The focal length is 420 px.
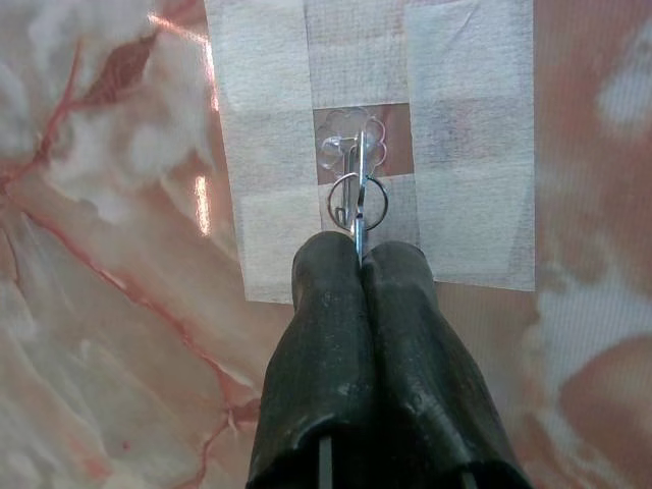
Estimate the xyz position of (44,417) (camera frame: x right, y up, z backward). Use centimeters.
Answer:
(-15.5, -9.6, -22.3)

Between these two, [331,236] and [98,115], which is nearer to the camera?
[331,236]

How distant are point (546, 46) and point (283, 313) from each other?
0.115 meters

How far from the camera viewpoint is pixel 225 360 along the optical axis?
171mm

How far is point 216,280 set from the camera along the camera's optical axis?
15.8 cm

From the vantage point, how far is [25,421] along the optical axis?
230 mm

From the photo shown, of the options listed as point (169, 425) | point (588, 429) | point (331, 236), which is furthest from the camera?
point (169, 425)

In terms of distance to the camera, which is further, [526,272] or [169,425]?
[169,425]

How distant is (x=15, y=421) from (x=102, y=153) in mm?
179

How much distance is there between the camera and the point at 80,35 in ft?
0.483

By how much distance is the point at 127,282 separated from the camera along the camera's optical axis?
6.88 inches

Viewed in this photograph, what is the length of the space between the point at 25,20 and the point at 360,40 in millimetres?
129

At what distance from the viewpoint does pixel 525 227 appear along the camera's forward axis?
11.8cm

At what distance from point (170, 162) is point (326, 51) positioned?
69mm

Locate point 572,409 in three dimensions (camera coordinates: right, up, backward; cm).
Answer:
(7.9, -5.4, -13.2)

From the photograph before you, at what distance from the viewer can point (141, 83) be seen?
0.144 metres

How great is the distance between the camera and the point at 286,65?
12.4 cm

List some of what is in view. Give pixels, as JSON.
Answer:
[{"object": "silver key ring", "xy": [358, 202]}, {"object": "small clear plastic hook", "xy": [354, 150]}]
